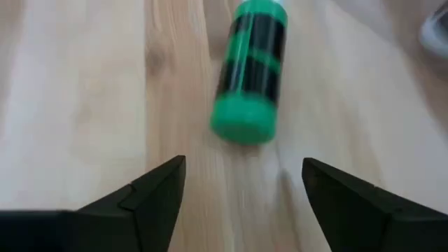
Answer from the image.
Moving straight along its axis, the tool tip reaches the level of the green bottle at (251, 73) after 2 cm.
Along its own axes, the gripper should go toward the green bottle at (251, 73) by 0 cm right and 4 cm up.
